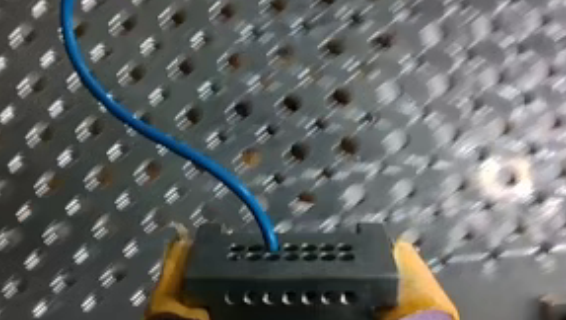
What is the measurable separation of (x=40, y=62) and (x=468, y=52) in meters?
0.168

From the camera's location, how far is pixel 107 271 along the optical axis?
238 millimetres

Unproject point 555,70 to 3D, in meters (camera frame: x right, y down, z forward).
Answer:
(0.105, -0.035, 0.232)

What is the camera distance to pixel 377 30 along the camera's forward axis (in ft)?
0.767

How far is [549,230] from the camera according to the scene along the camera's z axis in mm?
233

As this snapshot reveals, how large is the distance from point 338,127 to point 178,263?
12.7 centimetres

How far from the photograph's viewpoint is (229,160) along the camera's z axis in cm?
23.5

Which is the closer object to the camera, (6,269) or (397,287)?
(397,287)

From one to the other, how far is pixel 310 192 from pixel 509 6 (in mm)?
105

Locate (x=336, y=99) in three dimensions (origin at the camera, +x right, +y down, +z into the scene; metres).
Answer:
(0.021, -0.024, 0.235)

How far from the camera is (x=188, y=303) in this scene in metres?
0.111

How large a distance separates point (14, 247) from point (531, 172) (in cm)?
20.7

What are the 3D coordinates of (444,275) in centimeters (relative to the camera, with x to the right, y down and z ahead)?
(6.4, 4.6, 23.4)

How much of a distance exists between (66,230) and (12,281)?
0.030 m

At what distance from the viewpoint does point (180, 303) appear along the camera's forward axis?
0.364 feet

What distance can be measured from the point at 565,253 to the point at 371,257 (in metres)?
0.152

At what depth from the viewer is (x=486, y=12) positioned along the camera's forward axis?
0.764 ft

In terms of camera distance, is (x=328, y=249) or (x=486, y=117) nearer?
(x=328, y=249)

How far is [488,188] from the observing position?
9.19 inches

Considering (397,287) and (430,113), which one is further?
(430,113)

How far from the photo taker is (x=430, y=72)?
23.3cm
